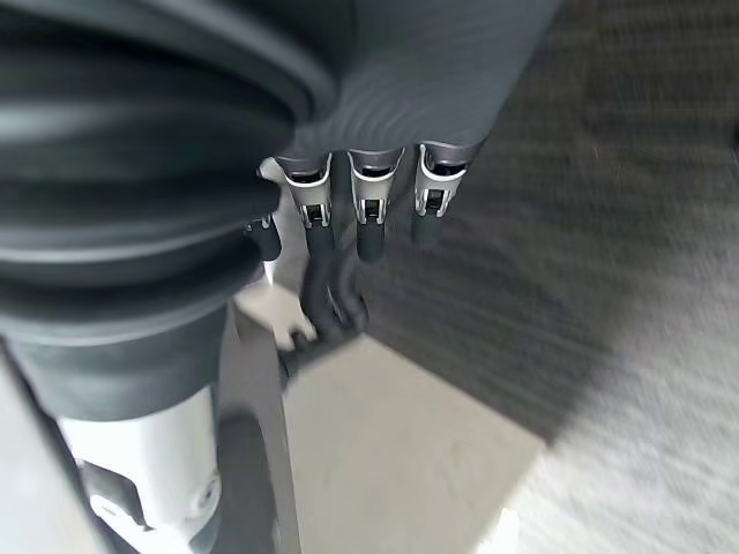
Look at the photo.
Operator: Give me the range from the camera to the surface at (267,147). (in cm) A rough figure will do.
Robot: 7 centimeters.
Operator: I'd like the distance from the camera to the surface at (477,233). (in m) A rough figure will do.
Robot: 0.72 meters.
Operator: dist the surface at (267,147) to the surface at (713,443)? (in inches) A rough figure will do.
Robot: 34 inches.
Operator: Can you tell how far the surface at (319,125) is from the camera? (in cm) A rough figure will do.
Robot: 8 centimeters.
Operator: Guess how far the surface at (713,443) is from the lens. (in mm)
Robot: 593 millimeters.
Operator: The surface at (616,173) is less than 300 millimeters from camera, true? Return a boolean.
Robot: False
